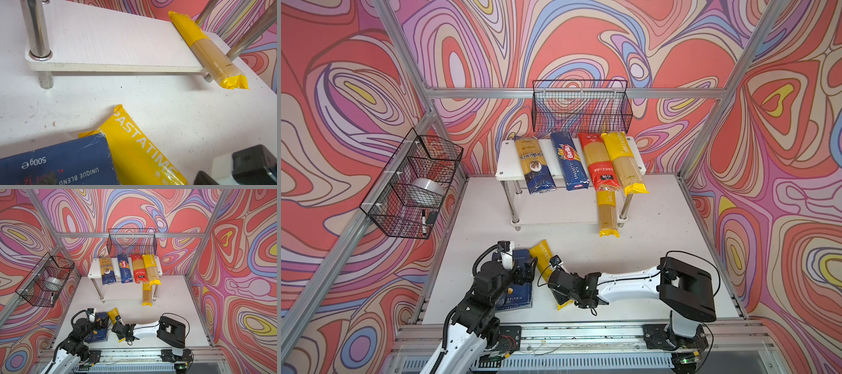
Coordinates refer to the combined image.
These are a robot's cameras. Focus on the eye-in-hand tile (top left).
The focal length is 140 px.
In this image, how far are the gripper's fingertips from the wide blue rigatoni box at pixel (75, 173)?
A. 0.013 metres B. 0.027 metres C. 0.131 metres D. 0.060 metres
D
